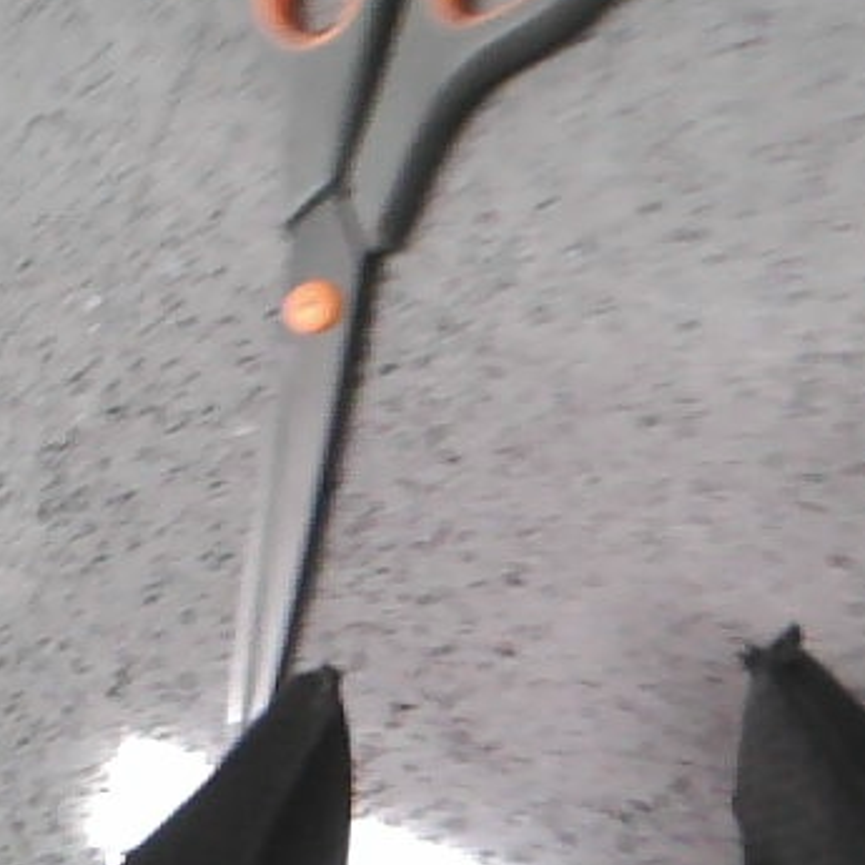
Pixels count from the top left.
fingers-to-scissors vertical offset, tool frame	up: 48 millimetres
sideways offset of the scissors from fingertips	left: 30 millimetres
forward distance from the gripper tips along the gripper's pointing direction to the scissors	149 millimetres
